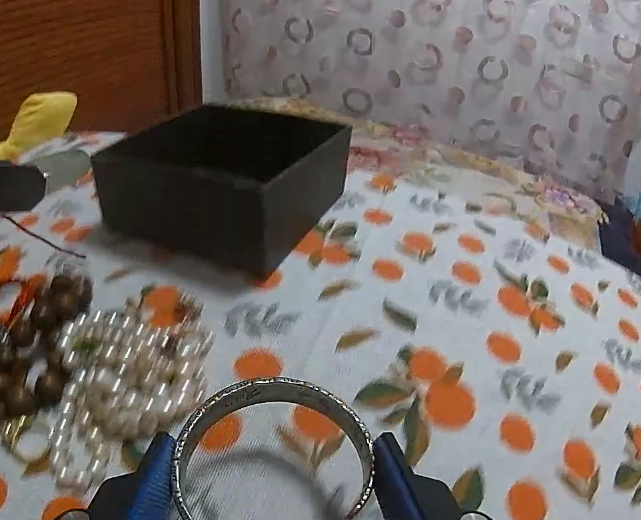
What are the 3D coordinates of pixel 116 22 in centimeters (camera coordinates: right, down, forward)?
(-53.5, -70.9, 92.3)

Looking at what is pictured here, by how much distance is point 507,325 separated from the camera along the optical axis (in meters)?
0.216

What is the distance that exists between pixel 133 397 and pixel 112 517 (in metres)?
0.082

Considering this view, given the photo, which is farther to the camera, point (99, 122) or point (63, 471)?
point (99, 122)

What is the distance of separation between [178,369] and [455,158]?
124.9cm

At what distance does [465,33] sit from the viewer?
165.8cm

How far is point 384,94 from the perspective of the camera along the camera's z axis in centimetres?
196.5

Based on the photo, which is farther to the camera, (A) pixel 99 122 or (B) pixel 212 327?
(A) pixel 99 122

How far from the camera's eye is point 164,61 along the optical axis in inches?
46.12

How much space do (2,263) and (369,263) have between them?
9.76 inches

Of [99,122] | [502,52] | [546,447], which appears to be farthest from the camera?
[502,52]

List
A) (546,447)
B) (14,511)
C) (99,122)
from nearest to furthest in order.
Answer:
(14,511)
(546,447)
(99,122)

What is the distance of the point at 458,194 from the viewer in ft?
3.437

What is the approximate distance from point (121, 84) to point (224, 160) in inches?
37.93

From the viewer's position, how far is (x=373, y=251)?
258mm

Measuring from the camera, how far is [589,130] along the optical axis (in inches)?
63.72

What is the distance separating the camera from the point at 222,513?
12.0cm

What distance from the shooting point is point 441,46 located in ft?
5.696

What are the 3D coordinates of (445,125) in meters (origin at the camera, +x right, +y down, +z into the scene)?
(0.632, -0.695, 1.939)

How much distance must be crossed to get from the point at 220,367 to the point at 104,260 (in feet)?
0.381

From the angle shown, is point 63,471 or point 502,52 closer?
point 63,471

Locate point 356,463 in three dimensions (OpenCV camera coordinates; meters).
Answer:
(0.015, 0.076, 0.142)

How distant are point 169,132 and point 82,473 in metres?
0.246
